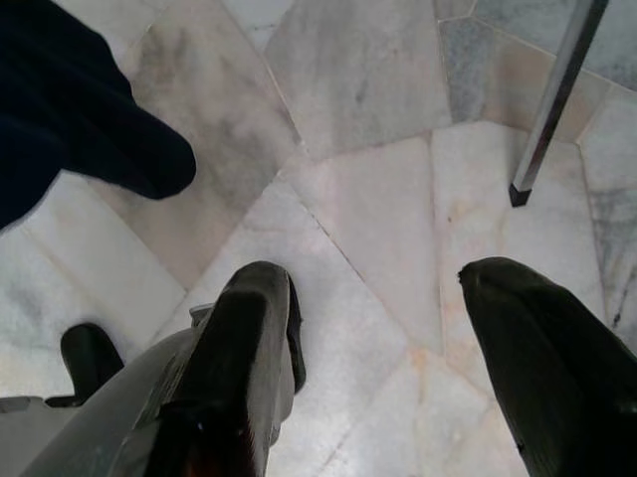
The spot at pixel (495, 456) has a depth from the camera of 23.4 in.
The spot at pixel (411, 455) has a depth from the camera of 23.5 in.
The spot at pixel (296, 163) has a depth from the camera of 24.5 in.
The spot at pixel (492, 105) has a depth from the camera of 24.5 in.
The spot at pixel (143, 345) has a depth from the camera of 23.9 in.
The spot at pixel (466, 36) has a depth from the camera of 24.8 in.
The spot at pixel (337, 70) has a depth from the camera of 24.8 in.
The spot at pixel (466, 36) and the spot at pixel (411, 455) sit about 25.7 in from each other.
